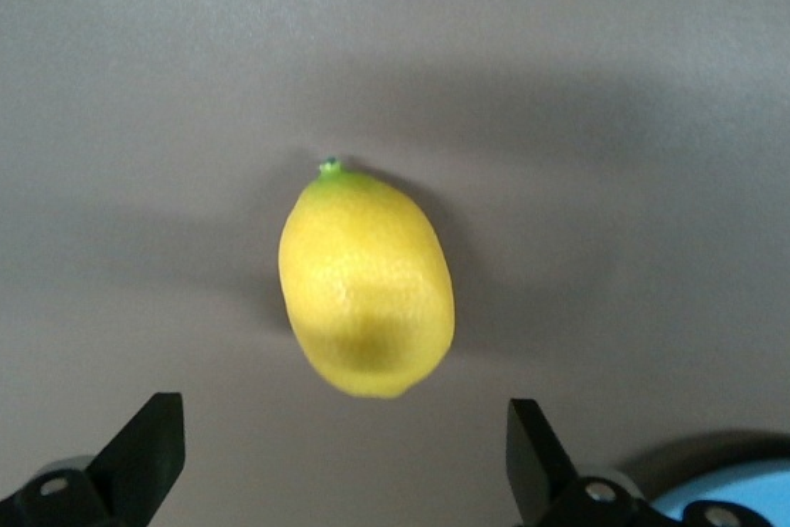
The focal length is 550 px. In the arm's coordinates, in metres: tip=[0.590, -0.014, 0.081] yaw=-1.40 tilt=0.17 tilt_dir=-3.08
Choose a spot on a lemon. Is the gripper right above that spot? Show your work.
Lemon: at (365, 280)
Going straight down, the gripper lands at: (352, 376)
Error right in the picture: about 0.005 m
Error up in the picture: about 0.036 m
Picture right, in the arm's axes = (cos(yaw), sin(yaw)) = (cos(-1.40), sin(-1.40)) = (0.170, -0.985)
Picture up, in the arm's axes = (-sin(yaw), cos(yaw)) = (0.985, 0.170)
Move = error right * picture right + error up * picture up = 0.005 * (0.170, -0.985) + 0.036 * (0.985, 0.170) = (0.036, 0.001) m
Goal = tip + move = (0.590, -0.014) + (0.036, 0.001) = (0.626, -0.013) m
Distance to move = sqrt(0.036^2 + 0.001^2) = 0.036 m
Lined up (within 0.02 m)? 0.036 >= 0.02, so no
